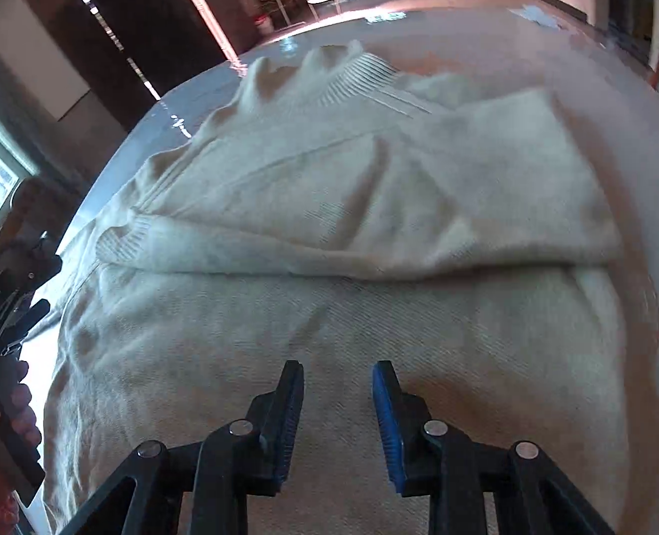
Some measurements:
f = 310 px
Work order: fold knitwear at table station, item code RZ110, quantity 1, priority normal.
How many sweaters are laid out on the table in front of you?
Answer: There is one sweater on the table.
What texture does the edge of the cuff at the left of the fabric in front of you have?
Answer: Ribbed knit
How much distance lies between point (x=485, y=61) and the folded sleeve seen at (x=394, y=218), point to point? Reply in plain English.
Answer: 281 mm
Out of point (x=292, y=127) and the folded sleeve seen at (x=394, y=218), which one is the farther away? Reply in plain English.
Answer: It would be point (x=292, y=127).
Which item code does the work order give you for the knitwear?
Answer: The item code is RZ110.
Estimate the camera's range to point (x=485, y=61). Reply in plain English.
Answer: Roughly 267 mm from the viewpoint.
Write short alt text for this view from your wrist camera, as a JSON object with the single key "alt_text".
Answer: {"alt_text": "A beige knitted garment lies partly folded on a shiny table, with two black gripper fingers in the foreground."}
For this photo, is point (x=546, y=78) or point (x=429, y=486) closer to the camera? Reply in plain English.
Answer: Point (x=429, y=486) is nearer.
